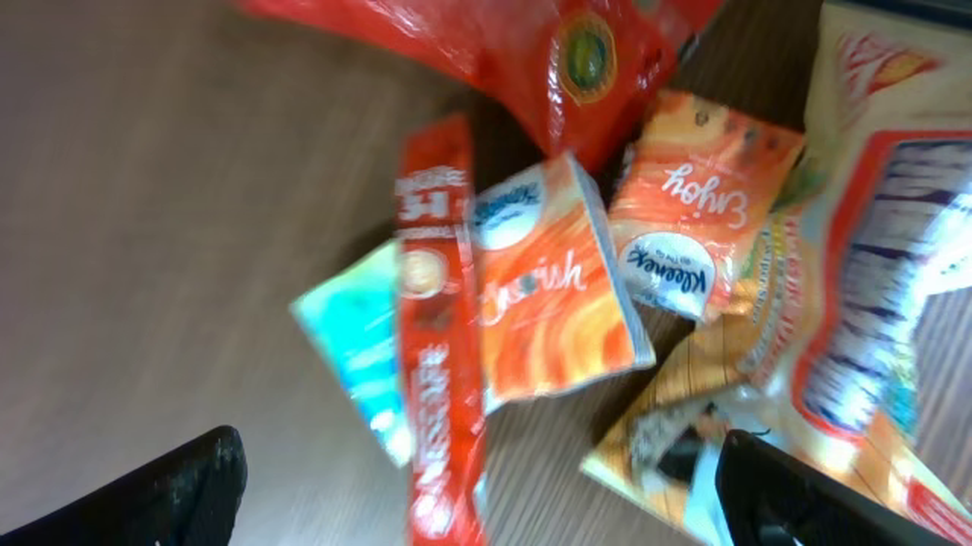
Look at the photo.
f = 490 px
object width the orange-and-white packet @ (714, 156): 5.0 centimeters
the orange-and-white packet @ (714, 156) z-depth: 16.0 centimeters
